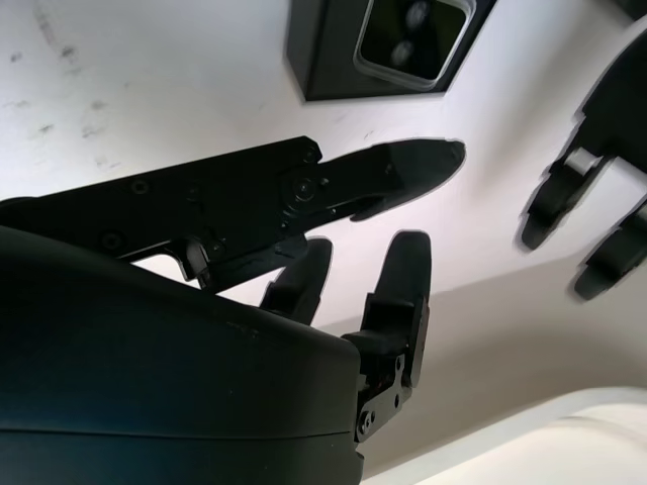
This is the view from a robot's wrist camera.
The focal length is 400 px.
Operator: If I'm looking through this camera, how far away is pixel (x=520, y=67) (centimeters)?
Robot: ~27.9 centimeters.
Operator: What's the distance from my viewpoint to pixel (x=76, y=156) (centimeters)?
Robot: ~22.4 centimeters.
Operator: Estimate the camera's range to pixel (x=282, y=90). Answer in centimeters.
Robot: ~23.3 centimeters.
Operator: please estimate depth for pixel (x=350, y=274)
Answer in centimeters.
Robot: ~50.9 centimeters.
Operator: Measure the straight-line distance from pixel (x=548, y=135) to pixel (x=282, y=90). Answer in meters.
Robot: ~0.273 meters.
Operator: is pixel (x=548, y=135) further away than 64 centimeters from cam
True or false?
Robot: False.
